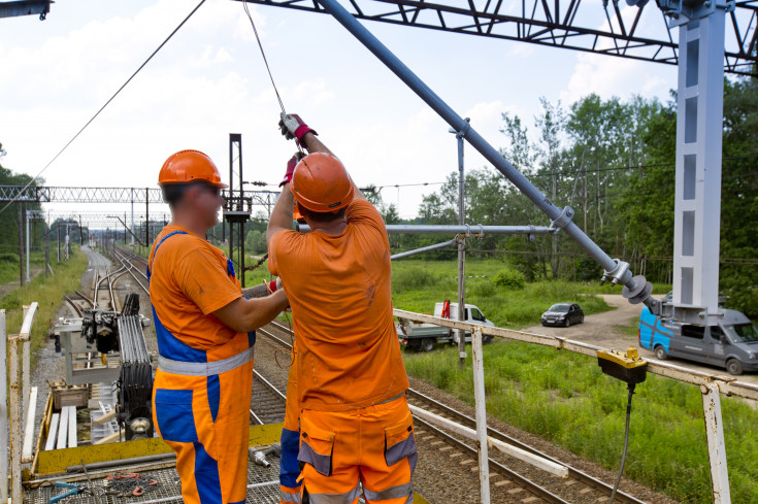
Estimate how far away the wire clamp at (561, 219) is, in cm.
413.3
